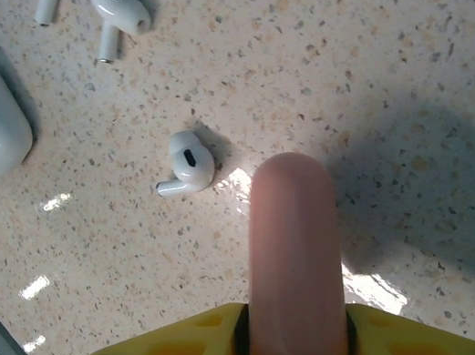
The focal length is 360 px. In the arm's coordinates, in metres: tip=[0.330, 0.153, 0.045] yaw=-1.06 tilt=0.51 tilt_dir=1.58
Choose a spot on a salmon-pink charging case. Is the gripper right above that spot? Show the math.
Salmon-pink charging case: at (292, 240)
Where the gripper would land: (293, 320)
Offset right in the picture ≈ 0.004 m
Offset up in the picture ≈ 0.026 m
Picture right, in the arm's axes = (cos(yaw), sin(yaw)) = (cos(-1.06), sin(-1.06)) = (0.489, -0.872)
Picture up, in the arm's axes = (-sin(yaw), cos(yaw)) = (0.872, 0.489)
Move = offset right · picture right + offset up · picture up = 0.004 · (0.489, -0.872) + 0.026 · (0.872, 0.489) = (0.025, 0.009) m
New position = tip + move = (0.330, 0.153) + (0.025, 0.009) = (0.355, 0.162) m
Distance to move = √(0.025² + 0.009²) = 0.027 m
Lined up (within 0.02 m)? 0.027 ≥ 0.02, so no
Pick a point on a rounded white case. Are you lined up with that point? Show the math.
Rounded white case: at (6, 130)
Where the gripper would land: (293, 320)
Offset right in the picture ≈ -0.174 m
Offset up in the picture ≈ 0.046 m
Picture right, in the arm's axes = (cos(yaw), sin(yaw)) = (cos(-1.06), sin(-1.06)) = (0.489, -0.872)
Picture up, in the arm's axes = (-sin(yaw), cos(yaw)) = (0.872, 0.489)
Move = offset right · picture right + offset up · picture up = -0.174 · (0.489, -0.872) + 0.046 · (0.872, 0.489) = (-0.045, 0.174) m
New position = tip + move = (0.330, 0.153) + (-0.045, 0.174) = (0.285, 0.327) m
Distance to move = √((-0.045)² + 0.174²) = 0.180 m
Lined up (within 0.02 m)? 0.180 ≥ 0.02, so no
